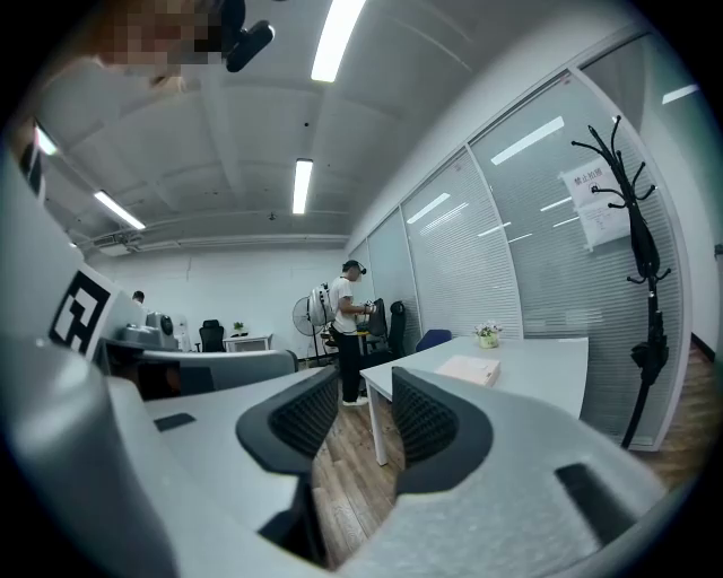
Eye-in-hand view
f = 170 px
the surface at (345, 390) range from camera: 1.69 meters.
the surface at (473, 174) depth from viewpoint: 1.11 meters.
measured depth of the surface at (236, 203): 3.09 meters.
the surface at (315, 196) behind the surface at (482, 315) (depth): 2.25 meters.
the surface at (324, 207) depth from viewpoint: 3.82 meters.
the surface at (473, 174) to the surface at (406, 350) dist: 2.09 meters.
distance camera to the surface at (406, 350): 2.13 meters.
